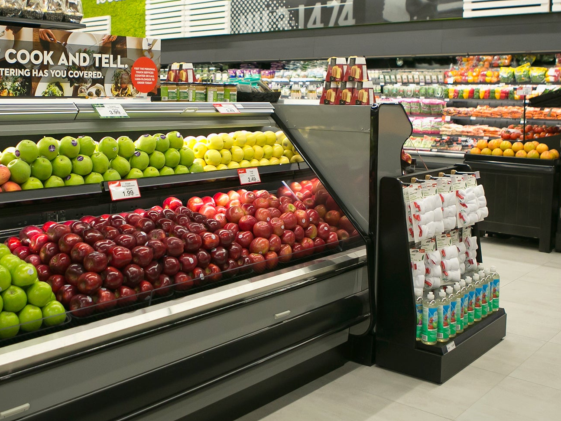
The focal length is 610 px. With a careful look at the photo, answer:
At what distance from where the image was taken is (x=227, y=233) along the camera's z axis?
9.48ft

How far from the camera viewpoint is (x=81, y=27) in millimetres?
4070

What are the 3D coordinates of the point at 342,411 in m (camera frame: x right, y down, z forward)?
(0.30, 0.96, 3.03)

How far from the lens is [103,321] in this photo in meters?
2.26

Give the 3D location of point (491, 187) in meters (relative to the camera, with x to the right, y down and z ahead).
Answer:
(2.28, -0.26, 6.84)

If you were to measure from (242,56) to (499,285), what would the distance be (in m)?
7.14

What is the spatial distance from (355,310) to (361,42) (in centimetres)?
637

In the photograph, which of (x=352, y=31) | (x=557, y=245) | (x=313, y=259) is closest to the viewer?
(x=313, y=259)

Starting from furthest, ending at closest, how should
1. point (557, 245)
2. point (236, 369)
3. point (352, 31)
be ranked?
point (352, 31) > point (557, 245) > point (236, 369)

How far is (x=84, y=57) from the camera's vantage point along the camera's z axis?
342 cm

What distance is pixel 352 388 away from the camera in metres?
3.28

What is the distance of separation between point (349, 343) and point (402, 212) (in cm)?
86

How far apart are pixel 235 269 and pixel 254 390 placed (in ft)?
2.01

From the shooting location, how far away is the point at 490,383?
3402mm

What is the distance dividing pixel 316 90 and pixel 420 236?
5652 millimetres

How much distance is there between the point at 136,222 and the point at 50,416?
0.98 metres

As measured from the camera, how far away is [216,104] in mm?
3406

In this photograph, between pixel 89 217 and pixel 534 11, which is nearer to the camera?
pixel 89 217

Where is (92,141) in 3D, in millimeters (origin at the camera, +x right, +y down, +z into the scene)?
(-873, -319, 2762)

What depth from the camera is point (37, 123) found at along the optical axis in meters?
2.68

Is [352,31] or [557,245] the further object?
[352,31]

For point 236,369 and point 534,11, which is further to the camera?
point 534,11

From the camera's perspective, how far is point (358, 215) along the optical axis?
3.58 meters
